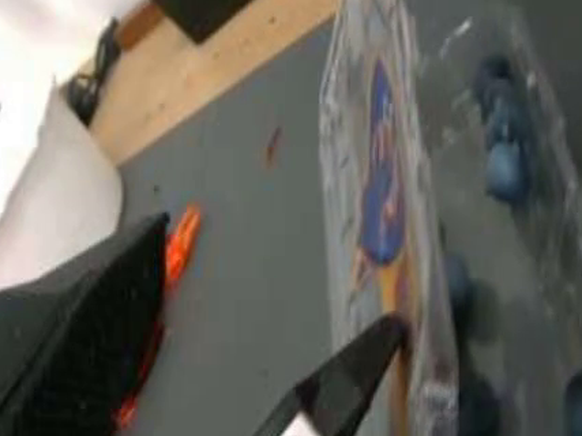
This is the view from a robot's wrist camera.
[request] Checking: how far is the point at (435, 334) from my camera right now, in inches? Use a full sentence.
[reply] Seen from the camera, the point at (435, 334) lies at a depth of 6.8 inches.
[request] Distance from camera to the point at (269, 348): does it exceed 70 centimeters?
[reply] No.
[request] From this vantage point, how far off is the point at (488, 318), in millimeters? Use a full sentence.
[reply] In camera coordinates, the point at (488, 318) has a depth of 251 millimeters.
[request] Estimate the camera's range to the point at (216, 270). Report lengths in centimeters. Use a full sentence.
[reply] The point at (216, 270) appears at a camera distance of 42.6 centimeters.
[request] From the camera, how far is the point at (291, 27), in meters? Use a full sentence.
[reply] The distance from the camera to the point at (291, 27) is 0.525 meters.
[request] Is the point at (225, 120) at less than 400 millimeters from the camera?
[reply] No.
